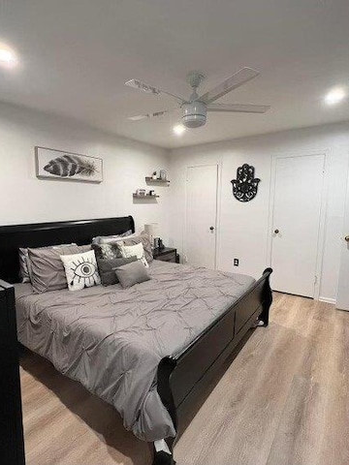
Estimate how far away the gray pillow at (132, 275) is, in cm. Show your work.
Opposite edges: (117, 279), (147, 268)
Actual size: about 32.9 cm
Apparent size = sqrt((147 - 117)^2 + (279 - 268)^2) = 32 px
Focal length: about 260 px
Distance from the camera = focal length * actual size / apparent size = 260 * 32.9 / 32 = 267.3 cm
